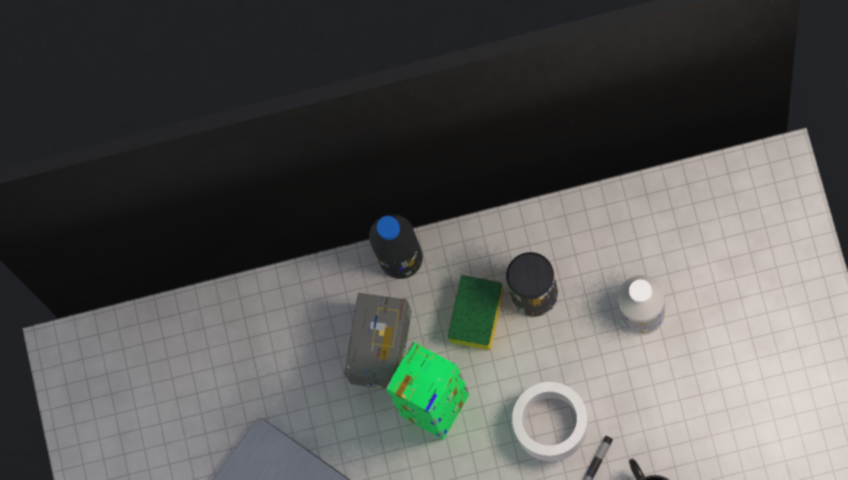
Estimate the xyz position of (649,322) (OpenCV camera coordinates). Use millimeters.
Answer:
(310, 113, 3993)

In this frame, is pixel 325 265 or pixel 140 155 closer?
pixel 140 155

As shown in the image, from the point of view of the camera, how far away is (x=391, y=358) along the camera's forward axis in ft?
13.17

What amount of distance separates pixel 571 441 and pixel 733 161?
471 millimetres

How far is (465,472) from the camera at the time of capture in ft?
13.26

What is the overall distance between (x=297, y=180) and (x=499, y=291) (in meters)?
0.34

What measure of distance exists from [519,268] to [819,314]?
43.1 cm

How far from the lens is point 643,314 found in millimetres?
3963

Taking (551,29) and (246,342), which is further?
(246,342)

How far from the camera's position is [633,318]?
397.1 centimetres

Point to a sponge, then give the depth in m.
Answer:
(475, 312), 4.054 m

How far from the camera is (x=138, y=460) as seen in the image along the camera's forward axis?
408.9 cm

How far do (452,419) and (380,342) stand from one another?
0.15 meters

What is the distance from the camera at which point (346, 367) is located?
401.6 cm

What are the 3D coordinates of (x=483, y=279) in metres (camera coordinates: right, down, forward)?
(0.083, 0.055, 4.065)

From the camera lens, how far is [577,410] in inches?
157.42

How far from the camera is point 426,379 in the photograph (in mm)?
3870
